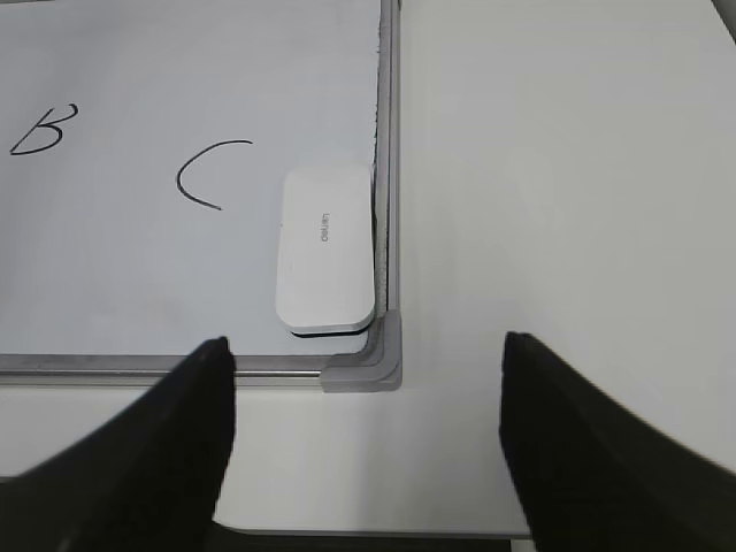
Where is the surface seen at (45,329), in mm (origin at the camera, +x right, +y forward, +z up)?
(-216, 378, -49)

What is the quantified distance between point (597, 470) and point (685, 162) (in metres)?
0.425

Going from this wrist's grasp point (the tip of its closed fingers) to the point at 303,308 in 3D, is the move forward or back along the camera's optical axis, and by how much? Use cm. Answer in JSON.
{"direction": "forward", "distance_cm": 21.8}

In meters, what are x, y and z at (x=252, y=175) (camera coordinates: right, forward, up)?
(-0.093, 0.445, 0.063)

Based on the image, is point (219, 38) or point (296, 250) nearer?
point (296, 250)

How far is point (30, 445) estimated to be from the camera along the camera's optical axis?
0.341 metres

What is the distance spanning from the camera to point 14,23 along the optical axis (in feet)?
1.978

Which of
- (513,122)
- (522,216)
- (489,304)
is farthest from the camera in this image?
(513,122)

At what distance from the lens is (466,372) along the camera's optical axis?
0.348m

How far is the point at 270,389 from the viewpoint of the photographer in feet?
1.149

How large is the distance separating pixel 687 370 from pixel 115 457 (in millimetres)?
346

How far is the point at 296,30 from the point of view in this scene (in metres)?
0.556

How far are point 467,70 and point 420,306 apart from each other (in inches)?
9.85

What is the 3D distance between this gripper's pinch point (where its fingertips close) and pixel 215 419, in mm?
32

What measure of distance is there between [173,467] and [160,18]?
60.1cm

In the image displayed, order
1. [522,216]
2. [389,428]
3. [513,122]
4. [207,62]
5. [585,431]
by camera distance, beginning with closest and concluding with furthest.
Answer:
[585,431] → [389,428] → [522,216] → [513,122] → [207,62]

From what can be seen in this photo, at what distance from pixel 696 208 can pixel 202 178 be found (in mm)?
369

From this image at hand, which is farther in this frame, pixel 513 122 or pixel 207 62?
pixel 207 62

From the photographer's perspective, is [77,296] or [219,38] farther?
[219,38]

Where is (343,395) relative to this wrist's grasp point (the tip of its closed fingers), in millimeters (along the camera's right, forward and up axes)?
(-16, 224, -60)

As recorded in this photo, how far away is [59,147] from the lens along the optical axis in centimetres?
48.3

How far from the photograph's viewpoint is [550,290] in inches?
14.83

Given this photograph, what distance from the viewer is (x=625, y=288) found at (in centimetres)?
37.3

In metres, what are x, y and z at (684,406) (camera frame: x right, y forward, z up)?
(0.180, 0.326, -0.087)

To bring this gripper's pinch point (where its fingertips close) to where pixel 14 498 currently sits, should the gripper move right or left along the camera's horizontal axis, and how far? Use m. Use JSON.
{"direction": "left", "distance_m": 0.041}

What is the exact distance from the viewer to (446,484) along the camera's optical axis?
0.312m

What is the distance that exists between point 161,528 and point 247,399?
27.5cm
